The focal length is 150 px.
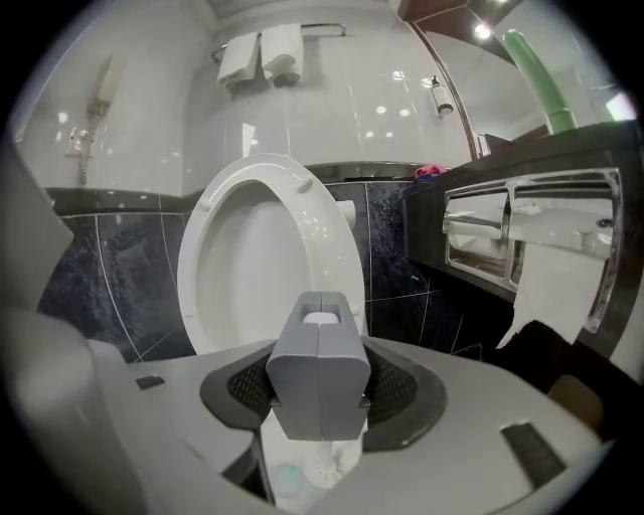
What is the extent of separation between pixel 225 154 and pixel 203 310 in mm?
511

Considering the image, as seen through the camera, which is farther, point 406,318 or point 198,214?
point 406,318

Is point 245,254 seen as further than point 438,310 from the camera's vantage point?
No

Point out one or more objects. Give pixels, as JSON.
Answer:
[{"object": "toilet brush", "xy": [327, 465]}]

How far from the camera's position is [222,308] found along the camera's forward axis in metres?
0.25

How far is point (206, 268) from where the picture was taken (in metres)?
0.23

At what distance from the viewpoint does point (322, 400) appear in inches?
2.81

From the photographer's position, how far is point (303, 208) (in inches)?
8.75

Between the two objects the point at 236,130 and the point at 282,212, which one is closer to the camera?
the point at 282,212

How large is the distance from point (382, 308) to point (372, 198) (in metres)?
0.38

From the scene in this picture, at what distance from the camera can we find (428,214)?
333mm

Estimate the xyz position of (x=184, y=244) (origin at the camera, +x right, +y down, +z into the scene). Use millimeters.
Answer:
(-265, -28, 230)

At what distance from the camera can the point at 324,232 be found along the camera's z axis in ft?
0.71

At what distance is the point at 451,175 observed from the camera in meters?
0.23

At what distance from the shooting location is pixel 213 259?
0.795 feet

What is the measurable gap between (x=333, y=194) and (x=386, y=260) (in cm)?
27.2

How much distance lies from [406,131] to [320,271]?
56.4cm

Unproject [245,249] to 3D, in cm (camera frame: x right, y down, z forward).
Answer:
(-14.6, -1.8, 26.6)
